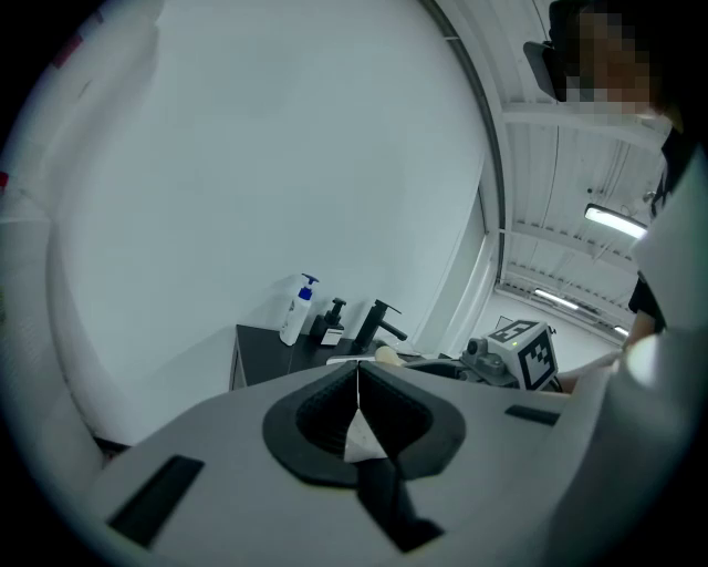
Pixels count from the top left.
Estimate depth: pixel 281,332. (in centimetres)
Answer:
36.6
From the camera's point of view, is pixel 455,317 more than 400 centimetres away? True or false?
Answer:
false
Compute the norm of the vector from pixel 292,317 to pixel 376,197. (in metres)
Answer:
0.410
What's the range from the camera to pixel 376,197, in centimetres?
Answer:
47.6
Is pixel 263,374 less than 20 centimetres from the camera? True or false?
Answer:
false
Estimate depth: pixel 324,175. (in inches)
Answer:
14.1
